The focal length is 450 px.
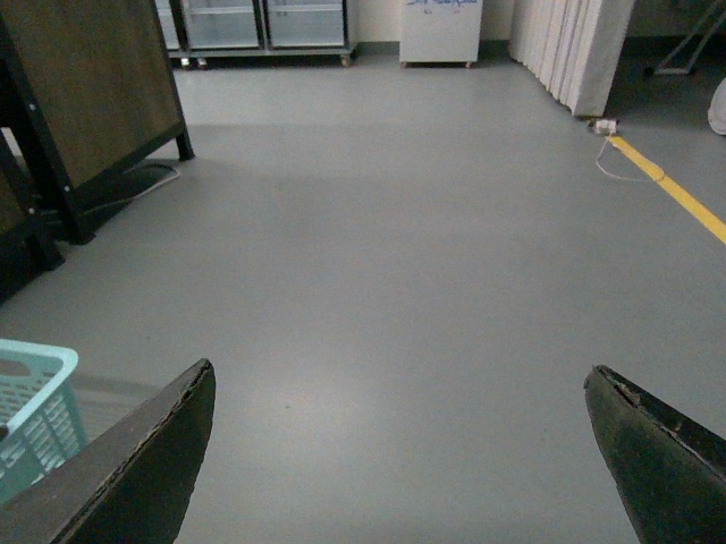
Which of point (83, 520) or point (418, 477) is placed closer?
point (83, 520)

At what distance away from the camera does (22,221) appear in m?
1.065

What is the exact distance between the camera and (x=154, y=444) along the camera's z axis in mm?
74

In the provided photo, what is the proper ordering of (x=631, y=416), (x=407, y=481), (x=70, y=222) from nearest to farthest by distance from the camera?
(x=631, y=416), (x=407, y=481), (x=70, y=222)

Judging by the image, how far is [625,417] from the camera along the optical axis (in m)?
0.086

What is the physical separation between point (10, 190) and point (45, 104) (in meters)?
0.227

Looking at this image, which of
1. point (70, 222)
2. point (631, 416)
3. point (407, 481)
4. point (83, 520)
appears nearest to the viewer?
point (83, 520)

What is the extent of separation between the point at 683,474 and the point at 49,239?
4.480ft

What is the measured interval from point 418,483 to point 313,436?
0.176 meters

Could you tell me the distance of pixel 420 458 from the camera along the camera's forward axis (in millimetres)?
675

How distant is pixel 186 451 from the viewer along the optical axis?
0.085m

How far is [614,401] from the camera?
0.089 meters

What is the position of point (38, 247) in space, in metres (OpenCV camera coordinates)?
(-0.810, -0.075, 1.113)

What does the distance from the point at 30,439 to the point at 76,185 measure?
0.871 meters

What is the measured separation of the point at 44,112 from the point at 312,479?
106.8 centimetres

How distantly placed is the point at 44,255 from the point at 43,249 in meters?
0.015

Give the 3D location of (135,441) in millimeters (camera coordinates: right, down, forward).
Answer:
(-36, 26, 72)

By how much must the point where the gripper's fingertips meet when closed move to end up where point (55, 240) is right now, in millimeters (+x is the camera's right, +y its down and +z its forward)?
(-868, -125, 1148)

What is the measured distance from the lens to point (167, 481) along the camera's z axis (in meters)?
0.079

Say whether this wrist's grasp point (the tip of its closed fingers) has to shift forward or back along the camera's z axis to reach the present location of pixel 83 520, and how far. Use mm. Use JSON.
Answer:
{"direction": "back", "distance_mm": 41}

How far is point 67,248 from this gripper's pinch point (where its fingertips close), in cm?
138.6

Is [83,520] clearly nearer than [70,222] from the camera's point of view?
Yes

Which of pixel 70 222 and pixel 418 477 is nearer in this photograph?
pixel 418 477

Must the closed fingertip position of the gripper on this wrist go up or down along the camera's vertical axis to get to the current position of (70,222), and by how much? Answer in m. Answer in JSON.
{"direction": "up", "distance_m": 0.169}

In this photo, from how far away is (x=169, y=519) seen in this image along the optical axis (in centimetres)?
8.1

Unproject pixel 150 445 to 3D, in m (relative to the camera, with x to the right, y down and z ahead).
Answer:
(-0.035, 0.027, 0.073)

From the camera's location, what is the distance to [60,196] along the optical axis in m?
1.146
